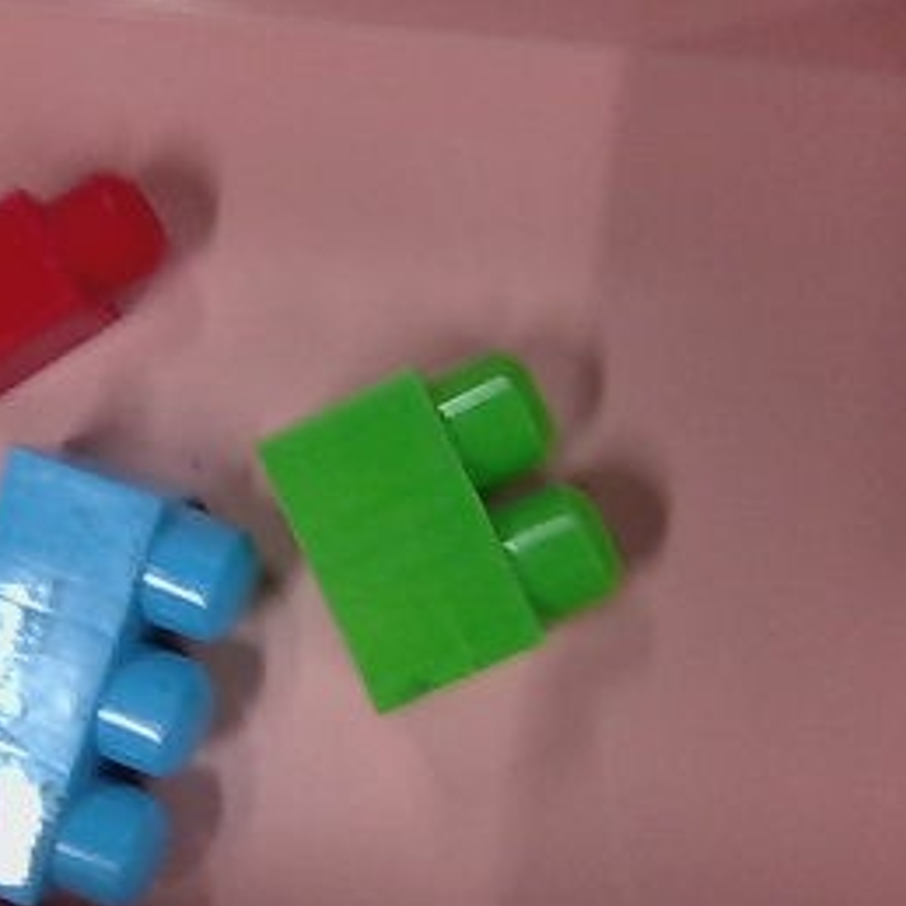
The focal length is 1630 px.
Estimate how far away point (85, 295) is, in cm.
36.0
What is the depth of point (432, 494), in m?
0.33
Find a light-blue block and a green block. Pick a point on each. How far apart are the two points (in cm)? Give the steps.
Light-blue block: pixel (57, 687), depth ≈ 35.2 cm
Green block: pixel (439, 578), depth ≈ 33.4 cm
Offset across the image ≈ 8.4 cm
Depth offset = 35.2 - 33.4 = 1.8 cm
Distance = √(offset across the image² + depth offset²) = √(8.4² + 1.8²) = 8.6 cm
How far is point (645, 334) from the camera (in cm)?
35.6
